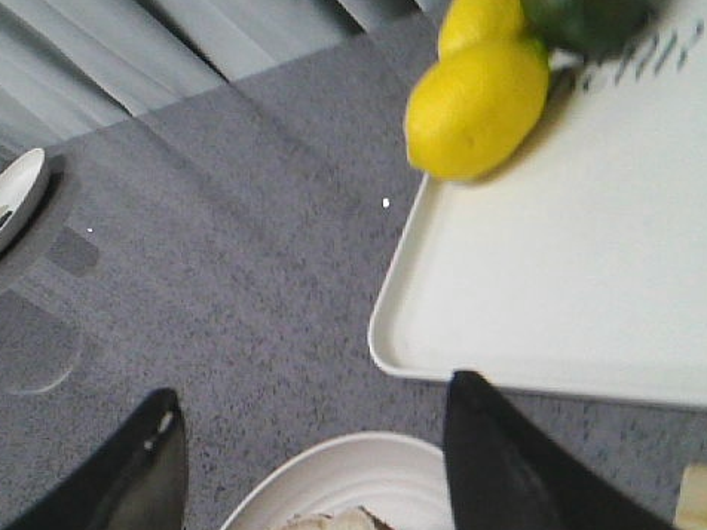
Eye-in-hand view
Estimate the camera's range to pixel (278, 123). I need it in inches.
25.1 inches, roughly.
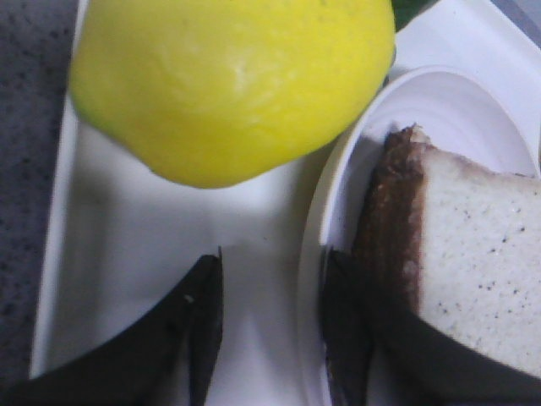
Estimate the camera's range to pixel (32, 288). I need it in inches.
4.1 inches, roughly.
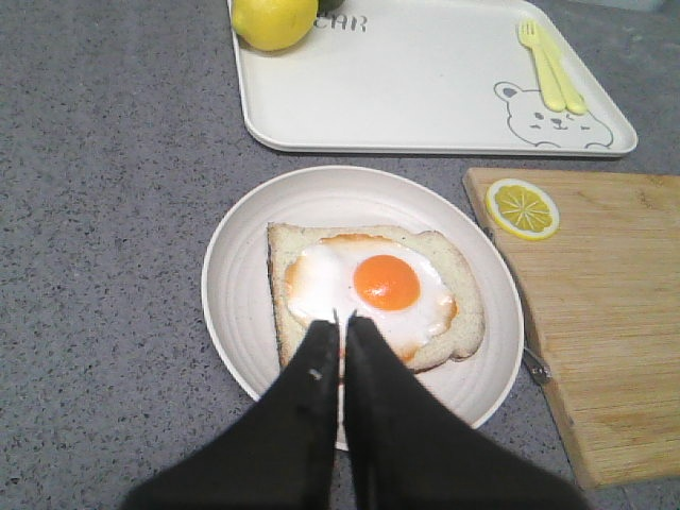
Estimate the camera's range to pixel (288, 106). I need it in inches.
17.3 inches, roughly.
